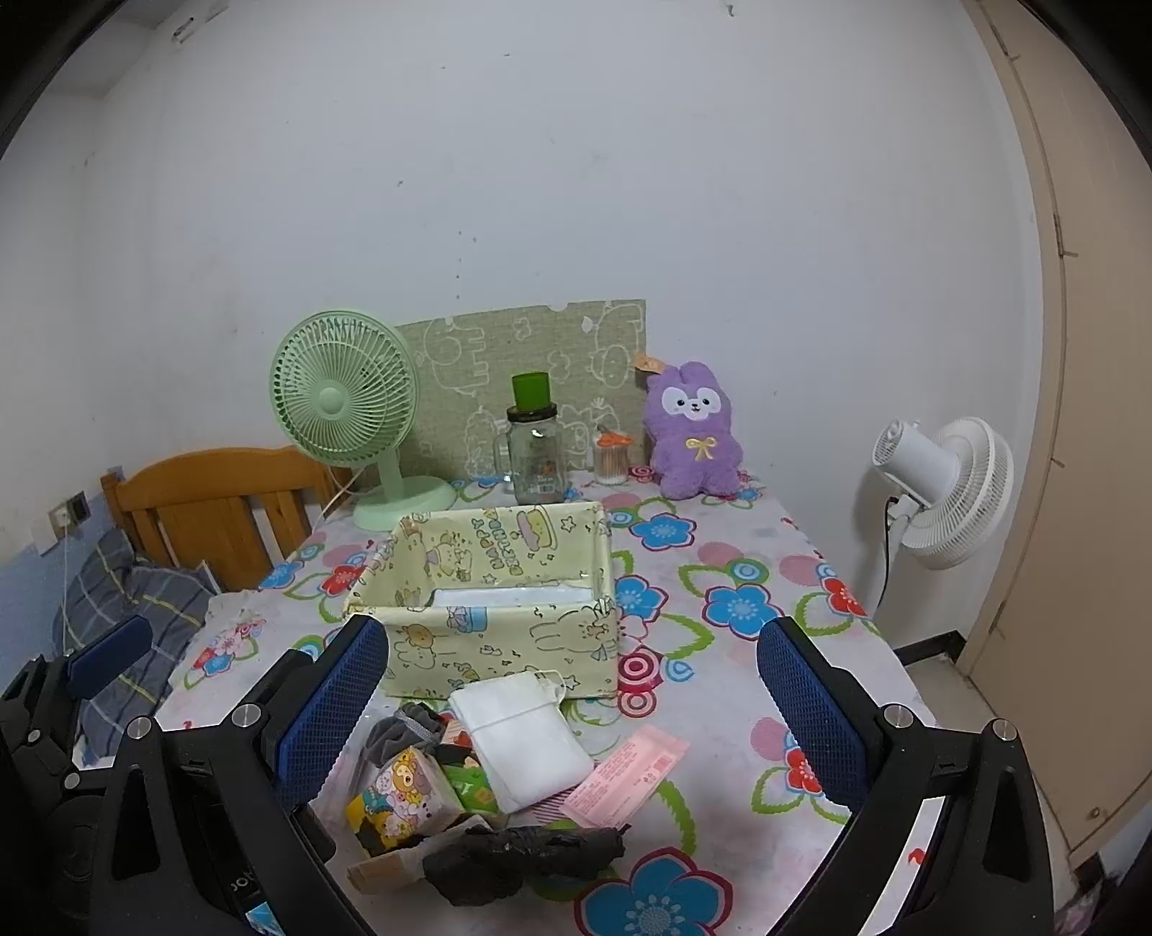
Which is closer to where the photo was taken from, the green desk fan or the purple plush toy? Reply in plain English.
Between the green desk fan and the purple plush toy, the lens is nearest to the green desk fan.

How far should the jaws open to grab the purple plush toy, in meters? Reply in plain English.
The width of the purple plush toy is 0.120 metres.

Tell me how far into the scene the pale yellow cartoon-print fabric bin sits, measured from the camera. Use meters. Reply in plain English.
The pale yellow cartoon-print fabric bin is at a depth of 0.422 metres.

